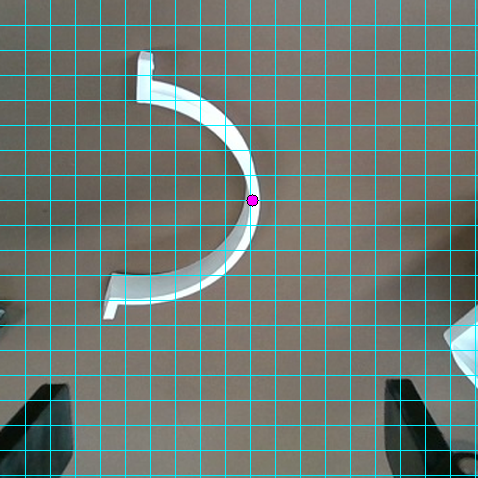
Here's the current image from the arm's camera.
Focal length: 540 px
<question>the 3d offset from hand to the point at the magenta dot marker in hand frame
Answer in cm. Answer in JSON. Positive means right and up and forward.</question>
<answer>{"right_cm": 0.2, "up_cm": 3.9, "forward_cm": 20.1}</answer>
